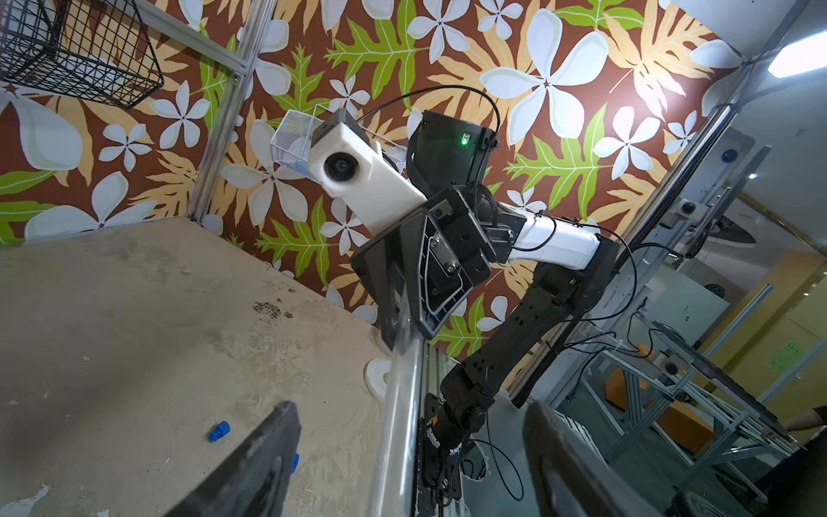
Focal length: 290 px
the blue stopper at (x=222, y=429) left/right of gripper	left
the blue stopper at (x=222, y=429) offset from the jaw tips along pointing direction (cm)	17.7
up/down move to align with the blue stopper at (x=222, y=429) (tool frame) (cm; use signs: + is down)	27.0
